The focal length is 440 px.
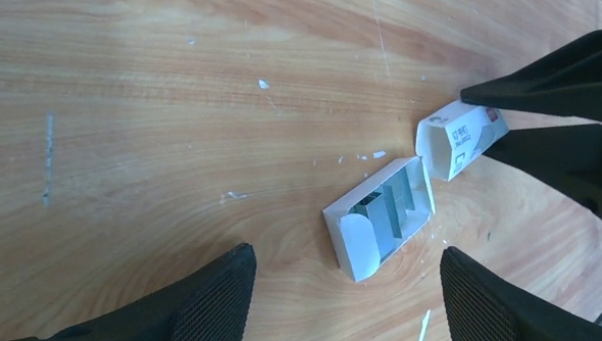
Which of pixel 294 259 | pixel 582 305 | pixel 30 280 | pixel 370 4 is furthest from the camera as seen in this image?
pixel 582 305

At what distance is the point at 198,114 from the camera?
14.2cm

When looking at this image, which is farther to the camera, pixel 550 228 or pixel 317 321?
pixel 550 228

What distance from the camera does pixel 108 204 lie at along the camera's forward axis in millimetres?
124

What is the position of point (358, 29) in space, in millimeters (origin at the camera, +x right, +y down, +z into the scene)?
(25, -61, 192)

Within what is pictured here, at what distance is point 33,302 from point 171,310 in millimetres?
47

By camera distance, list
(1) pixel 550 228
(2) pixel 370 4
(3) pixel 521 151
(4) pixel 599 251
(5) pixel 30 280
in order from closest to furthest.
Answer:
(5) pixel 30 280
(2) pixel 370 4
(3) pixel 521 151
(1) pixel 550 228
(4) pixel 599 251

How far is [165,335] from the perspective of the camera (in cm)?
7.9

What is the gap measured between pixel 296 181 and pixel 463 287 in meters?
0.078

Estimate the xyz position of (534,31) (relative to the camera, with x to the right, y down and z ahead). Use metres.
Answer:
(0.182, -0.109, 0.332)

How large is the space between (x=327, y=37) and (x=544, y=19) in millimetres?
260

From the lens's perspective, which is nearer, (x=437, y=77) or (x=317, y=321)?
(x=317, y=321)

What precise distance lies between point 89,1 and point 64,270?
2.72 inches

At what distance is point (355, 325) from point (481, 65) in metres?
0.180

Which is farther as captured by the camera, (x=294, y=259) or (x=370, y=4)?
(x=370, y=4)

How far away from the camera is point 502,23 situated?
0.292 m

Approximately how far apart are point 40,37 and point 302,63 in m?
0.085

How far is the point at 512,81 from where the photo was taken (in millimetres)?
225

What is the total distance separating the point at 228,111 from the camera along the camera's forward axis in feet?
0.488

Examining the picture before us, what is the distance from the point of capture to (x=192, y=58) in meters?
0.140

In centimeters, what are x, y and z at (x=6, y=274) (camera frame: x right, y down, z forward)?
(-6.9, 2.5, 10.9)

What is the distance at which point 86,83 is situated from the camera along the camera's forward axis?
121 millimetres

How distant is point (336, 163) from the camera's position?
184 millimetres
